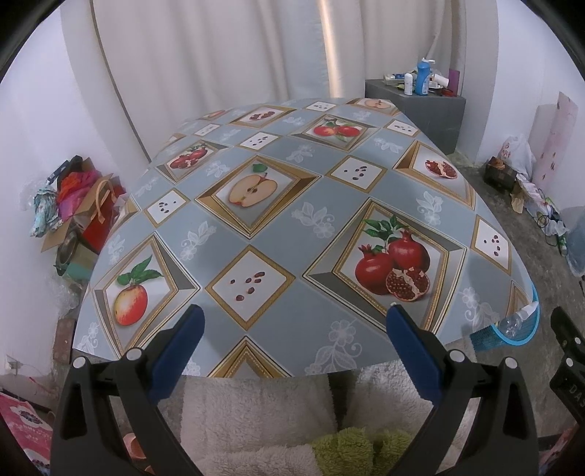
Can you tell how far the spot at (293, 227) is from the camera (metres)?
0.249 m.

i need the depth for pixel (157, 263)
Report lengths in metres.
0.243 m.

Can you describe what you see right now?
Between two black gripper fingers, I see a table with a grey-blue cover printed with fruit, with a light curtain behind it and bags and other items on the floor around it.

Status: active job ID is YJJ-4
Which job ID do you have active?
YJJ-4

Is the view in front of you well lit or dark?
Well lit

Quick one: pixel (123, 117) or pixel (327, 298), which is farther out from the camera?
Pixel (123, 117).

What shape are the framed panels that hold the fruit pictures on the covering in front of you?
Diamond-shaped

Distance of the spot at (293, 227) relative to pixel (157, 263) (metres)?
0.173 m.

